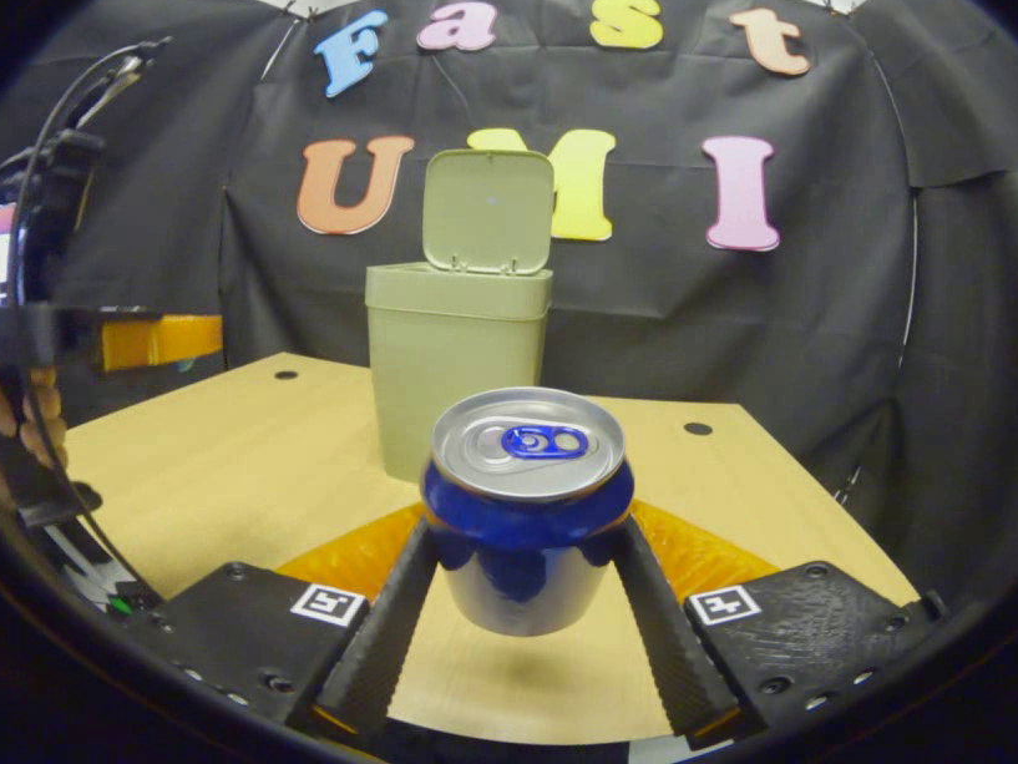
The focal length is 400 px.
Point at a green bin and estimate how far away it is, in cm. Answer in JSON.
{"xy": [456, 307], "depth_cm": 40.2}
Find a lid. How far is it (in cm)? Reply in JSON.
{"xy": [490, 186], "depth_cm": 54.9}
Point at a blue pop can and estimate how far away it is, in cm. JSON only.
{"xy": [528, 485], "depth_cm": 9.3}
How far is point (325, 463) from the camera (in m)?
0.477
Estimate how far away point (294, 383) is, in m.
0.750
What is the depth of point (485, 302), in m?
0.398
